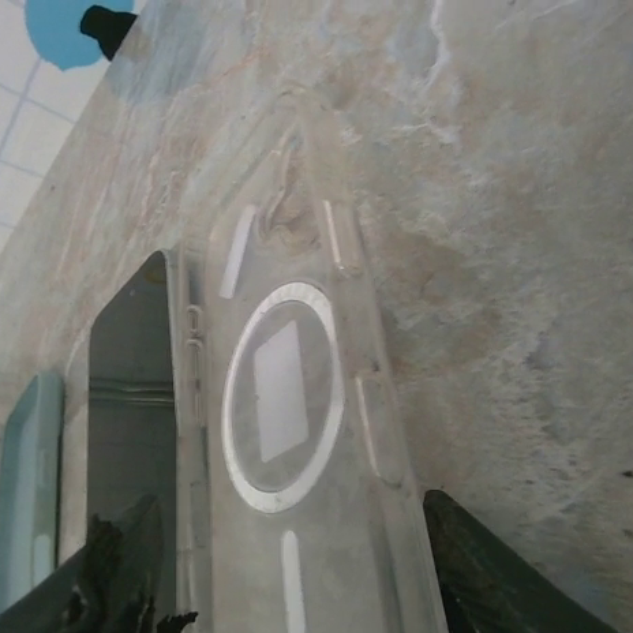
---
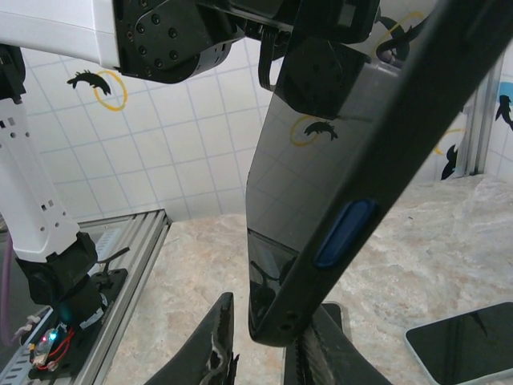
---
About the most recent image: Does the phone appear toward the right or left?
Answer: Right
